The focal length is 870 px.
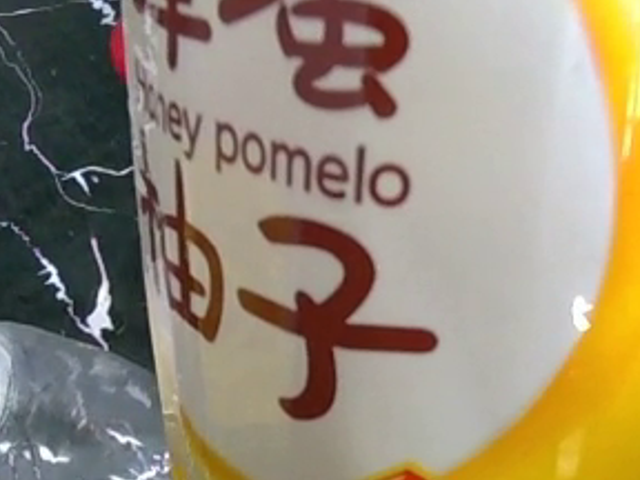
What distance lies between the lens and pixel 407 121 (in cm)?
6.5

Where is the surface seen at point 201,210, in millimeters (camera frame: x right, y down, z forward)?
(-10, -2, 75)

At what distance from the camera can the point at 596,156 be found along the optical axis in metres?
0.07

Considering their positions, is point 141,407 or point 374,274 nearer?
point 374,274

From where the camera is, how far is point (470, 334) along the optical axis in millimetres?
69

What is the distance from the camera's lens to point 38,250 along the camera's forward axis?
13.11 inches

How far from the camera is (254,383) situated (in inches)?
2.97

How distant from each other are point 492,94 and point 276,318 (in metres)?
0.03

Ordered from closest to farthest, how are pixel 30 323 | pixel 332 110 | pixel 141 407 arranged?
pixel 332 110, pixel 141 407, pixel 30 323

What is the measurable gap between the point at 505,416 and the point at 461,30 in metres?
0.03

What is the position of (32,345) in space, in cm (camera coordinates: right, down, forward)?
(-9.2, 3.5, 29.4)

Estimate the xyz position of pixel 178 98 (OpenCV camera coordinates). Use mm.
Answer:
(-11, -11, 76)

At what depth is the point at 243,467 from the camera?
0.08m

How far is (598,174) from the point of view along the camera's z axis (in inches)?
2.59

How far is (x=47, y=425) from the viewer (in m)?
0.28

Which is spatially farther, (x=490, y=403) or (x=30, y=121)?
(x=30, y=121)

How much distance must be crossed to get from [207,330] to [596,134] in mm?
37

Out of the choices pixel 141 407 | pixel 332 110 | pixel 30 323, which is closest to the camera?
pixel 332 110

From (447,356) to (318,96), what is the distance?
0.074 feet

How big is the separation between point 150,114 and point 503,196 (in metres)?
0.03

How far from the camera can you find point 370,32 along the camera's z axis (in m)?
0.06

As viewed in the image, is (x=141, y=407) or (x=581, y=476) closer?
(x=581, y=476)
